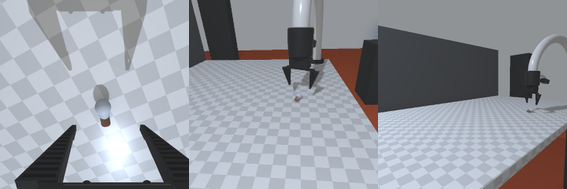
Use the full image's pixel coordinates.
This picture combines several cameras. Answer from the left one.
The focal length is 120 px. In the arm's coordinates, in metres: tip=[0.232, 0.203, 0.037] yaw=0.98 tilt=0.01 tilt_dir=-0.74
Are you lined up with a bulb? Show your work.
Bulb: pixel (103, 111)
Going straight down, the gripper lands at: (106, 113)
Error right in the image ≈ -0.004 m
Error up in the image ≈ 0.002 m
Image right, in the arm's axes = (cos(yaw), sin(yaw)) = (cos(0.98), sin(0.98)) = (0.557, 0.830)
Image up, in the arm's axes = (-sin(yaw), cos(yaw)) = (-0.830, 0.557)
Move = error right * image right + error up * image up = -0.004 * (0.557, 0.830) + 0.002 * (-0.830, 0.557) = (-0.004, -0.002) m
Target = tip + move = (0.232, 0.203) + (-0.004, -0.002) = (0.228, 0.201) m
Length of the move = sqrt((-0.004)^2 + (-0.002)^2) = 0.004 m
Lined up (within 0.02 m)? 0.004 < 0.02, so yes
